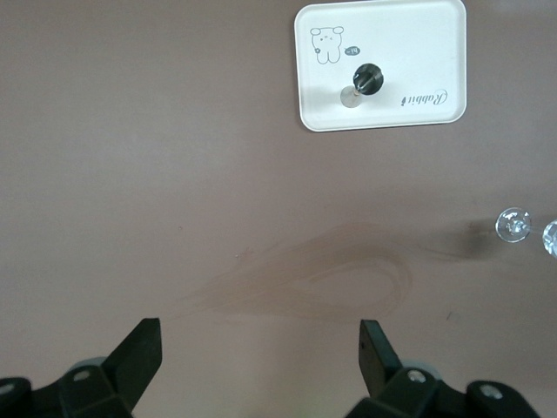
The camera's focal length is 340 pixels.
Question: For this image, determine the depth of pixel (x=512, y=297). Measure in millimetres. Digits only.
Answer: 680

Question: i need the depth for pixel (x=351, y=35)
Measure in millimetres. Digits only.
Answer: 606

Question: Find the real distance, not the image one, between pixel (x=512, y=297) and pixel (x=61, y=60). Measure in millimetres. Digits only.
Answer: 978

Question: What's the camera's distance to pixel (x=544, y=304)? Measure in millimetres. Digits only.
Answer: 683

Question: what depth is pixel (x=61, y=60) at
Measure in millimetres. Digits only.
Answer: 603

Question: How far apart are pixel (x=6, y=222) and pixel (x=218, y=163) in real space, point to point? Measure in millimetres. Digits only.
Answer: 422

